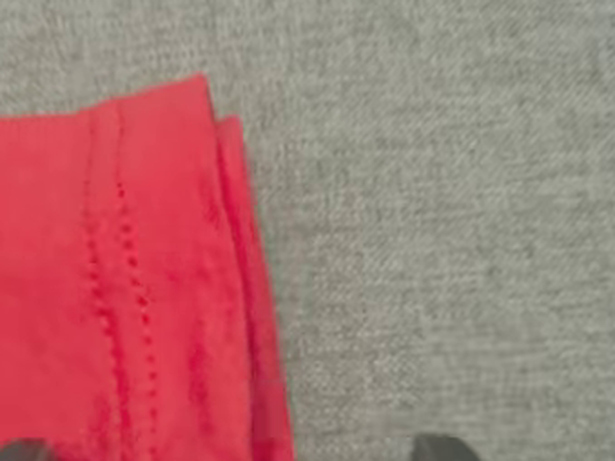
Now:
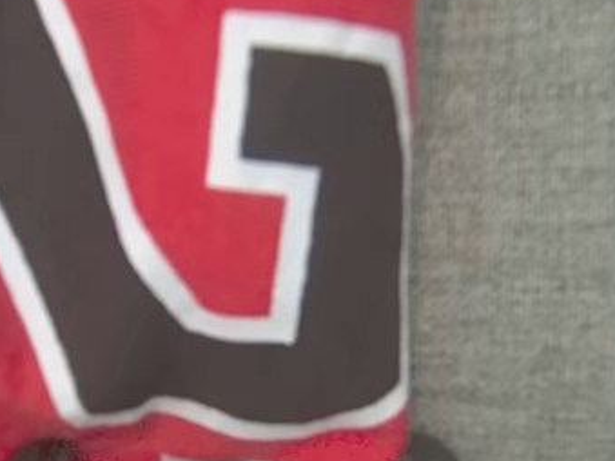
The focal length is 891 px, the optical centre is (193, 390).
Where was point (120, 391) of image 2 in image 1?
moved
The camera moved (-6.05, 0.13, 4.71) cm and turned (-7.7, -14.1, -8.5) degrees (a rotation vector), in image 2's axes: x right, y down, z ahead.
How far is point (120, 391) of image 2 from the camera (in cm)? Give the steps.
Match in image 1: it moved, so can't triangulate
Depth by eye ≈ 9.1 cm
